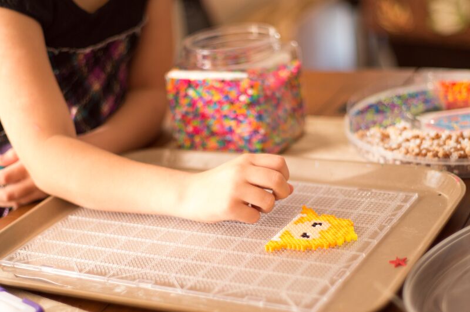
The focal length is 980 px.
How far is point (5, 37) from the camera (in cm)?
107.0
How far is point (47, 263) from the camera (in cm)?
95.1
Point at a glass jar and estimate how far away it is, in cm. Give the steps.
Location: (237, 90)
Edges: (168, 96), (299, 86)
Size in pixels = sqrt((299 - 168)**2 + (96 - 86)**2) = 131 px
Real size ~ 16.0 cm
Depth = focal length * real size / size in pixels = 980 * 16.0 / 131 = 119.7 cm
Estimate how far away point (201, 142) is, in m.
1.212
